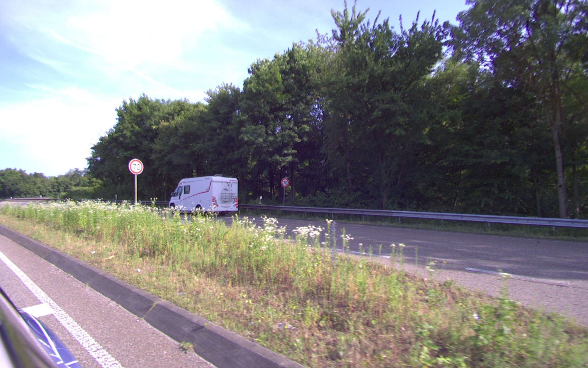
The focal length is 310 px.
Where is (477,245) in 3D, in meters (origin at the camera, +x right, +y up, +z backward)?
(5.50, -1.78, -8.93)

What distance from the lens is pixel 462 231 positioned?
1280cm

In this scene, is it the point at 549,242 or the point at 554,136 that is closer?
the point at 549,242

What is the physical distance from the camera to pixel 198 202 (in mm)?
20046

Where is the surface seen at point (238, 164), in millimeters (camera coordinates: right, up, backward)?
(-4908, 1761, -29372)

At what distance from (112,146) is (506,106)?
4055 centimetres

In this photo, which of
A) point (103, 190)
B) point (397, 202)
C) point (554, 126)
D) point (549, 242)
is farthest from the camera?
point (103, 190)

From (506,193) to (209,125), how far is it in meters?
22.4

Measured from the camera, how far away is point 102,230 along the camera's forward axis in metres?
8.63

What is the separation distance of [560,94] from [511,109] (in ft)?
6.55

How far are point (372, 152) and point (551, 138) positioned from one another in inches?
348

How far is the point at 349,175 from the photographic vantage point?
859 inches

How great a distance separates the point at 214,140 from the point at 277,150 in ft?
20.3

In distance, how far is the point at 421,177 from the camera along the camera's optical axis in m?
21.0

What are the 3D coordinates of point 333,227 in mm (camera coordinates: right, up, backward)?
(2057, -2021, -14359)

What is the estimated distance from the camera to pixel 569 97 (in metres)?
16.3

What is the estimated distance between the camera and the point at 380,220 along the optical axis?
1826 cm

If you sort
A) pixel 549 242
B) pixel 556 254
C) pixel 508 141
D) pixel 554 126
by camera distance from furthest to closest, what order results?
pixel 508 141 → pixel 554 126 → pixel 549 242 → pixel 556 254

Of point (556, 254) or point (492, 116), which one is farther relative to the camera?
point (492, 116)

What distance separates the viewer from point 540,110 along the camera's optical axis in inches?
600

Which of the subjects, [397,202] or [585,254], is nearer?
[585,254]

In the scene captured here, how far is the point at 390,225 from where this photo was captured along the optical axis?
48.9ft

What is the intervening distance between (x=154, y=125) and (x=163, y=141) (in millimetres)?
5956
